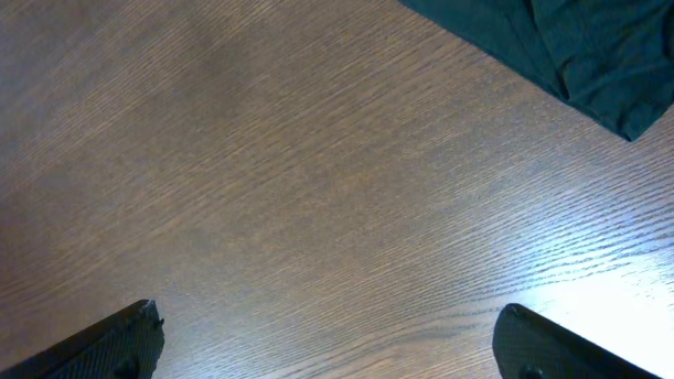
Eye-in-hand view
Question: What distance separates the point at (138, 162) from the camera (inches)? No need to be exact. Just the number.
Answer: 11

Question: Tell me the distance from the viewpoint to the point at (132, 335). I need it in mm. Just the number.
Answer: 80

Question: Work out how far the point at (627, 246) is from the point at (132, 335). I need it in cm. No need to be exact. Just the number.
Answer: 30

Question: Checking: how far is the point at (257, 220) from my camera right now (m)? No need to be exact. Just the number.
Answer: 0.28

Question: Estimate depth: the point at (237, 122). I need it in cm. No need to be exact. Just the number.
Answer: 27

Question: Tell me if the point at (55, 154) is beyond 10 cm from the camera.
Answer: Yes

